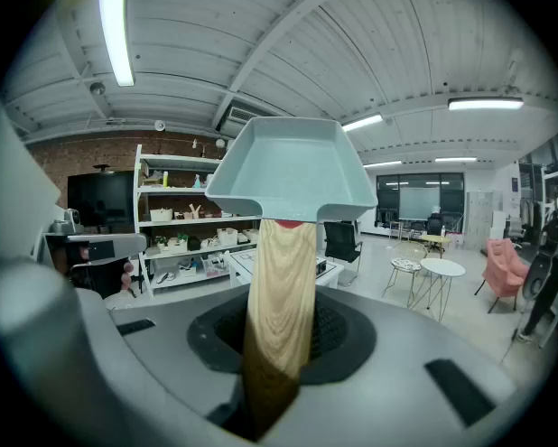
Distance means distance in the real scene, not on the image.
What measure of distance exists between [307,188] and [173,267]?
2.736 metres

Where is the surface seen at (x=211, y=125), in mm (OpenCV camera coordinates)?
(-1315, -1873, 2136)

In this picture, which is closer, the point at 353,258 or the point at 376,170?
the point at 353,258

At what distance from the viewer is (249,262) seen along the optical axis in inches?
40.27

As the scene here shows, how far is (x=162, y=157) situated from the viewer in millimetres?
1363

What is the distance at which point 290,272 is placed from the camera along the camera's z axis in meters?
0.080

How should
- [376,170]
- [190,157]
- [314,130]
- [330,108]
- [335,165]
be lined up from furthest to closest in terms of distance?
[376,170] > [330,108] > [190,157] > [314,130] > [335,165]

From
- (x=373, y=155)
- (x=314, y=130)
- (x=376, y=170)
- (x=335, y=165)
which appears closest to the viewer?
(x=335, y=165)

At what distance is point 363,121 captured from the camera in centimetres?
156.3

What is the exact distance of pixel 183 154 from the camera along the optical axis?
6.808 ft

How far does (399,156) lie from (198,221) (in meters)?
5.372

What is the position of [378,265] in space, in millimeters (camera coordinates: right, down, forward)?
(2154, 921, 2506)

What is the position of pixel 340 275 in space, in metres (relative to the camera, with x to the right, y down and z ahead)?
(1.107, 0.952, 2.253)

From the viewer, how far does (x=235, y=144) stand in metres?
0.153

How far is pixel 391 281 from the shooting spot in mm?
1843

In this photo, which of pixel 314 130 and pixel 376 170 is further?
pixel 376 170

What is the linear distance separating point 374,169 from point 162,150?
6.890 m

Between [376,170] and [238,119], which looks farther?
[376,170]

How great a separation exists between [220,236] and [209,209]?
0.753 m

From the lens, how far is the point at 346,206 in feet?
0.385

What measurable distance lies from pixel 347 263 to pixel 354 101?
3.097 m

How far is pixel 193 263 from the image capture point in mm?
1834

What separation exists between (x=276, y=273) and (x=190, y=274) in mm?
2335
